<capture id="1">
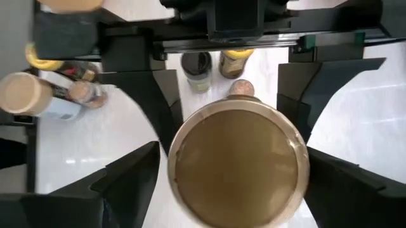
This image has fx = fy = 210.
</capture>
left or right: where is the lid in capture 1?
left

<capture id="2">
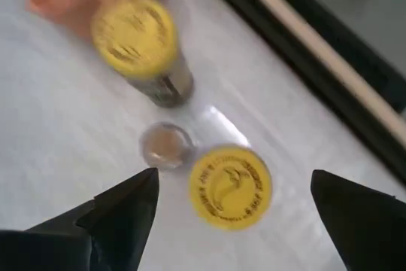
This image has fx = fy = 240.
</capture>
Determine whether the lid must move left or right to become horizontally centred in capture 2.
right

